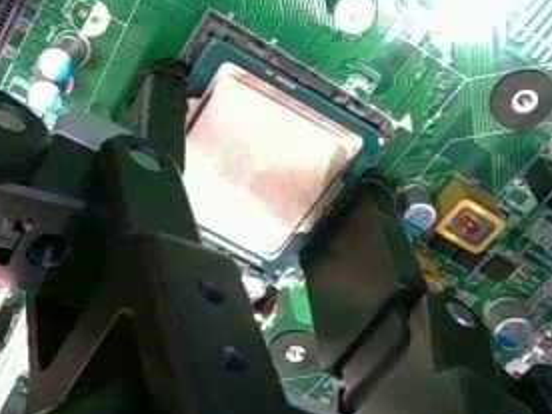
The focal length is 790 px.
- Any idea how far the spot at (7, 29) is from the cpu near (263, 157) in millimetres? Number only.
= 52
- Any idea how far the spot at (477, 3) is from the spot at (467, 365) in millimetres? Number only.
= 66
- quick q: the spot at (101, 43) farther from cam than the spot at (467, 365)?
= Yes.
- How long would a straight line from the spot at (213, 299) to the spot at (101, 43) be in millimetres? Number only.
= 73
